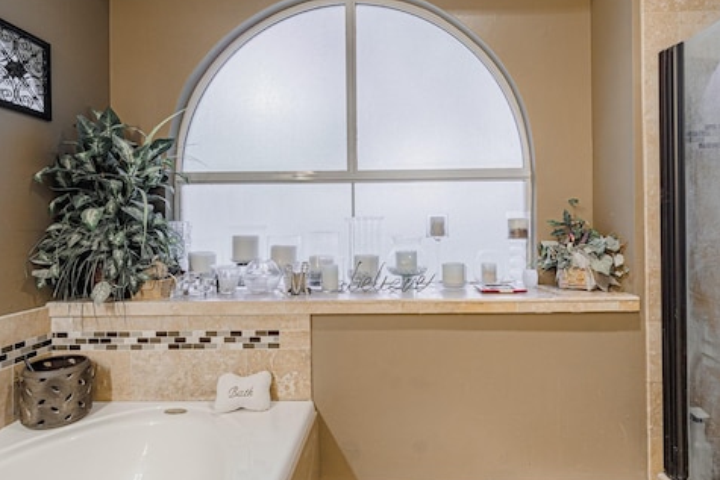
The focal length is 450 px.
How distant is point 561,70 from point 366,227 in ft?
4.05

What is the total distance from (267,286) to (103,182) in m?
0.78

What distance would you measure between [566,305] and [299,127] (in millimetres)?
1525

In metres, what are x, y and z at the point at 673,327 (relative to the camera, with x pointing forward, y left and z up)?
(1.70, -1.23, -0.34)

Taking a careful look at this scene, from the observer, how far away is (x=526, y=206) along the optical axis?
227 centimetres

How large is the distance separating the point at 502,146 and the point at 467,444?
4.63ft

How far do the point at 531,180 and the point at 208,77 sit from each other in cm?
174

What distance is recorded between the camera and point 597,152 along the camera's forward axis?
6.82ft

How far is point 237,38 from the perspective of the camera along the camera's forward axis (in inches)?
92.2

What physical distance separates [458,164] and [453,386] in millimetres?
1090

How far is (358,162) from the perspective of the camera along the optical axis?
2321 mm

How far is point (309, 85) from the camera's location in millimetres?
2333

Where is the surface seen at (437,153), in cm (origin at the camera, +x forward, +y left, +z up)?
(229, -40, 45)

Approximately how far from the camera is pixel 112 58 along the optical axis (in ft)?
7.54

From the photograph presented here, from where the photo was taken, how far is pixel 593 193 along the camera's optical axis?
214 centimetres

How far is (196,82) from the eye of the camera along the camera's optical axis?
7.78 feet

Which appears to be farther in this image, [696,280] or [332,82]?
[332,82]

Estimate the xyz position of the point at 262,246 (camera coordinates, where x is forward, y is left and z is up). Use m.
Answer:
(2.36, 0.49, -0.03)

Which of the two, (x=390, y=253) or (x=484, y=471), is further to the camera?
(x=390, y=253)

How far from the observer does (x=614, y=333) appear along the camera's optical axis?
1.78m
